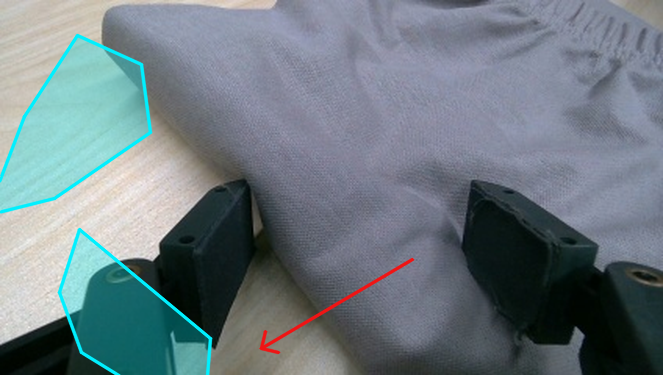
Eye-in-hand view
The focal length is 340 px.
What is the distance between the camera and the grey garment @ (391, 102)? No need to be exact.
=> Roughly 117mm.
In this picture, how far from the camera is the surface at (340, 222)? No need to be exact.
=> Somewhere near 86mm.
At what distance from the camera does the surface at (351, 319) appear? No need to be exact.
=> Depth: 79mm.
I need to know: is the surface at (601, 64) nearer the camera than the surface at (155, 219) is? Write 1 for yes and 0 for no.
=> 0
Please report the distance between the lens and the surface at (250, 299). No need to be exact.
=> That's 97mm.
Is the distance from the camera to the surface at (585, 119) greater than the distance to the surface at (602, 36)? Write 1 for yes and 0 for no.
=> 0
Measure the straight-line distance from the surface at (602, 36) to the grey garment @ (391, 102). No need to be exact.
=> Roughly 128mm in a straight line.
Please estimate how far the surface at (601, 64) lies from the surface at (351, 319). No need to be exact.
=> That's roughly 166mm.
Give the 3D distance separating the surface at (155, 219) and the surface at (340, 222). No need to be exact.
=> 59mm
